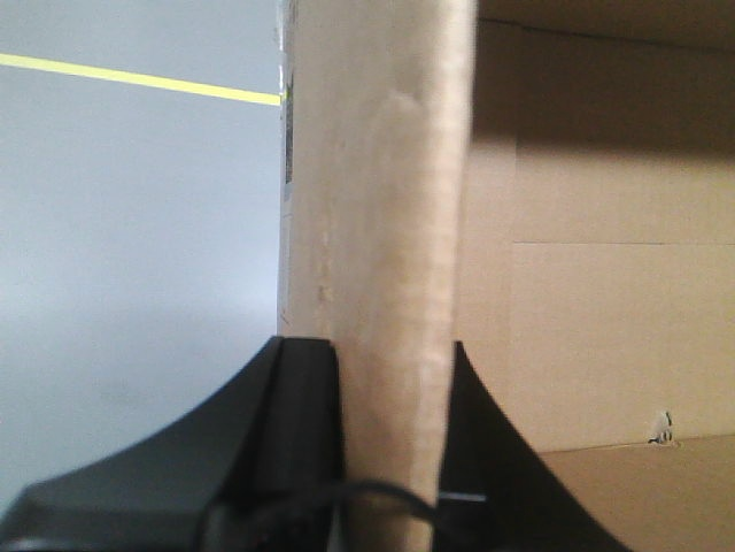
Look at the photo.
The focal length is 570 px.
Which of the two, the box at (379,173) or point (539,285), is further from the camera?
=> point (539,285)
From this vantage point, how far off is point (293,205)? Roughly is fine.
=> 21 centimetres
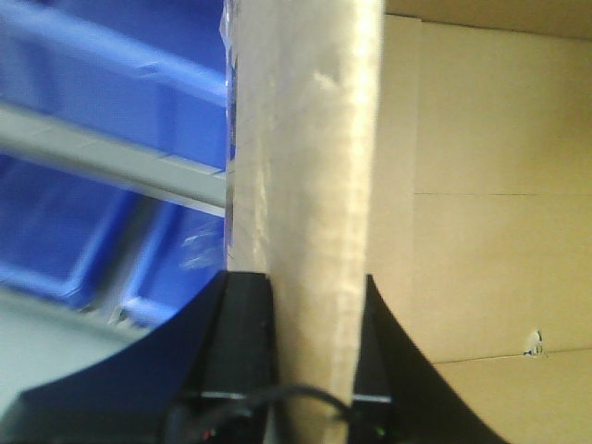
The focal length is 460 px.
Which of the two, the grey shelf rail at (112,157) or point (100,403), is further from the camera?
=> the grey shelf rail at (112,157)
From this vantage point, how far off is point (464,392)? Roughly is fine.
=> 31 centimetres
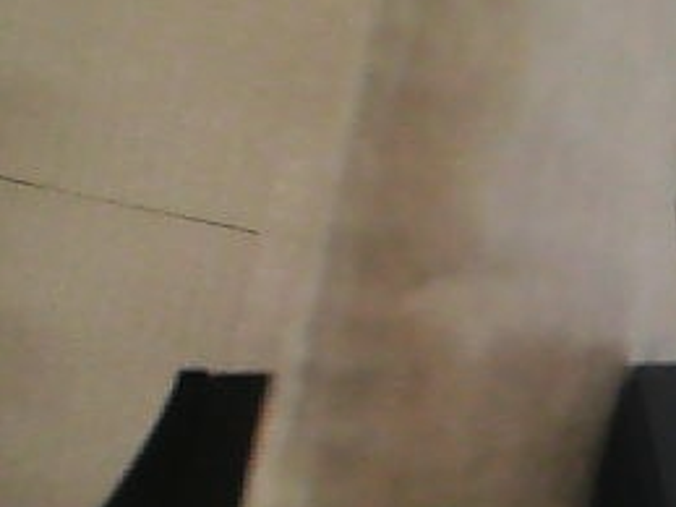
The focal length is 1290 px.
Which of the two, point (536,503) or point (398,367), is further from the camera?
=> point (536,503)
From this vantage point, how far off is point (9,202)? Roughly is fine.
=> 38 centimetres
